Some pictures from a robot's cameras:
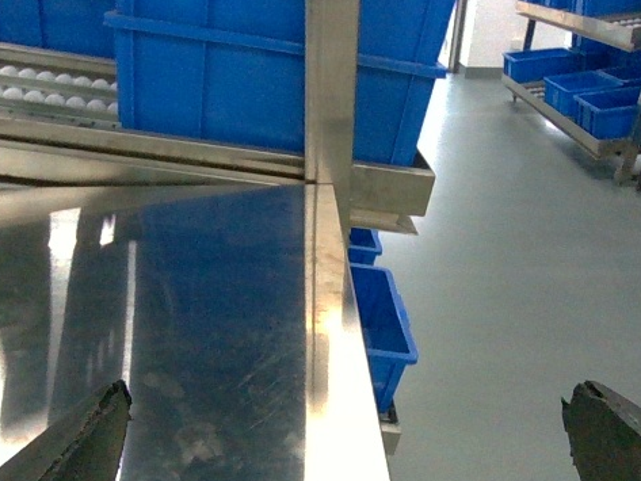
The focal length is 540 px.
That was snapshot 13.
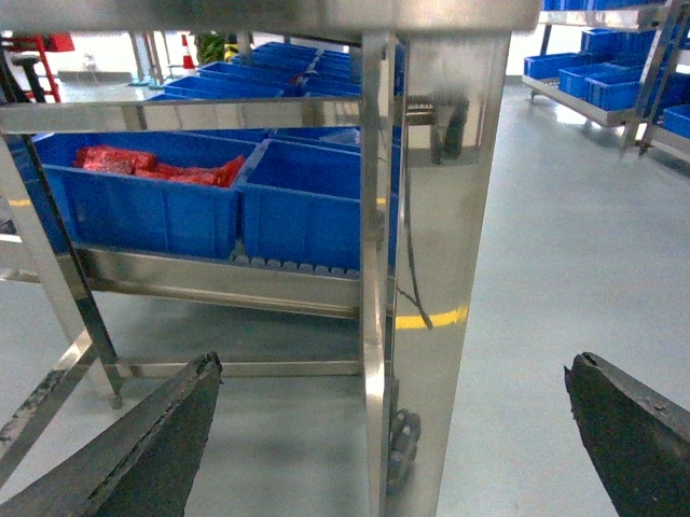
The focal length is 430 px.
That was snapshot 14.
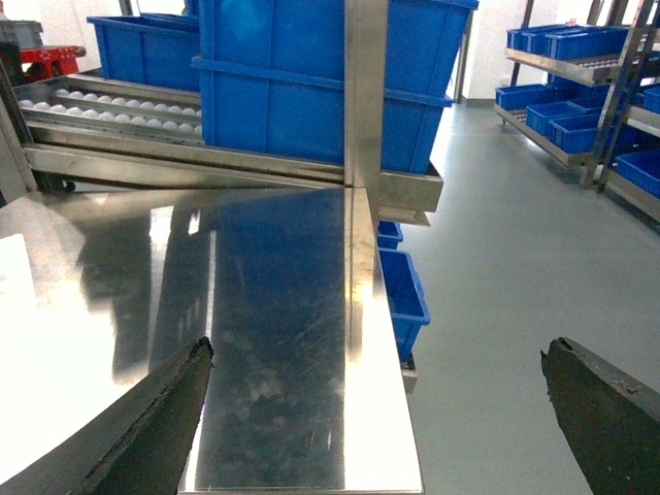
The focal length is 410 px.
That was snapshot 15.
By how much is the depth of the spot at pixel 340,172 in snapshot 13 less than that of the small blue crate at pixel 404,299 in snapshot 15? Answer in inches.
19.1 inches
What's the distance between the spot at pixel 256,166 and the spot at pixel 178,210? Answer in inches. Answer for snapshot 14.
approximately 7.8 inches
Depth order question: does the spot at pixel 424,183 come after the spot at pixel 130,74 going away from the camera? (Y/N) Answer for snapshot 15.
N
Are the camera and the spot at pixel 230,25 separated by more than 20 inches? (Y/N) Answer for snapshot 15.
Y
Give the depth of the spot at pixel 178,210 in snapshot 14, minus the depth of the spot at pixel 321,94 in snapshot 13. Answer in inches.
7.1 inches
